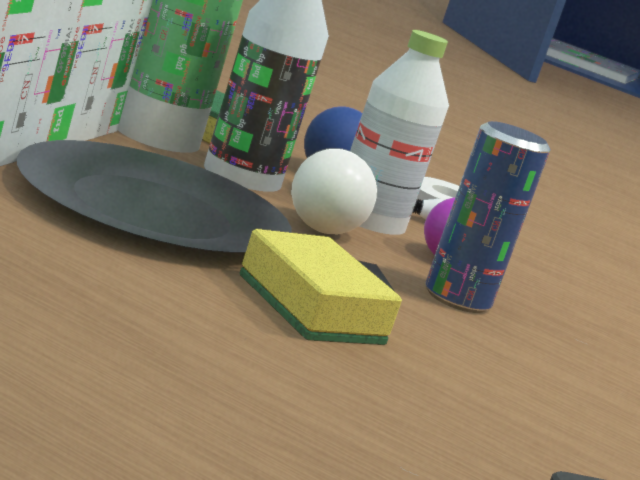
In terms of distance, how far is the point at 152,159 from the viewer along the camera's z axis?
111.0 centimetres

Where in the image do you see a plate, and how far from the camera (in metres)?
(149, 194), 1.053 metres

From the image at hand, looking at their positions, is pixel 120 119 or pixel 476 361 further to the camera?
pixel 120 119

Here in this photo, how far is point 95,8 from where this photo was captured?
107.0 centimetres

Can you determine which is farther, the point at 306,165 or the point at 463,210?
the point at 306,165

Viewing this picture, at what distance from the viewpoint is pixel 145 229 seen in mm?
957

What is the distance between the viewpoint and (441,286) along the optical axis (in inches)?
40.63

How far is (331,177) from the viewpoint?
3.521 ft

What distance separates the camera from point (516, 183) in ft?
3.29

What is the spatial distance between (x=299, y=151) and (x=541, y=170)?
36.7 cm

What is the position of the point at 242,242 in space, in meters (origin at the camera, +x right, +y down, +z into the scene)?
(-0.054, 0.002, 0.990)

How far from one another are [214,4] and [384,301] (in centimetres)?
37.0

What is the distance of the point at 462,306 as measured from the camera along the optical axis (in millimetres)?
1029

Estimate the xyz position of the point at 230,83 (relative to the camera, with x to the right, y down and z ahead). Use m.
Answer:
(-0.073, -0.128, 1.157)

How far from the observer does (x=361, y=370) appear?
86.6 cm

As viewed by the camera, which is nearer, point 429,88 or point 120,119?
point 429,88

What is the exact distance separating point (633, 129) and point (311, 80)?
101.8 cm

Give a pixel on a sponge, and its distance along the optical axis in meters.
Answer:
[319, 288], 0.879 meters

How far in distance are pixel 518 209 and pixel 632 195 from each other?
2.095ft
